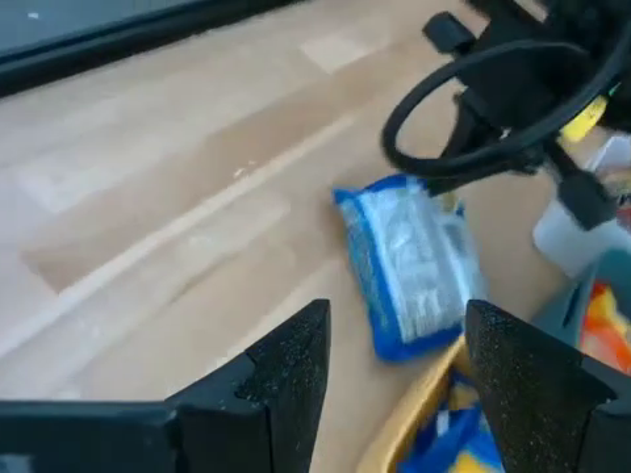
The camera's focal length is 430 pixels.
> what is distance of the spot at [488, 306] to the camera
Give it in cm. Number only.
9.5
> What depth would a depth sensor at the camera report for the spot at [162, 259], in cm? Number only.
29.8
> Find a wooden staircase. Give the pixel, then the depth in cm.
not found
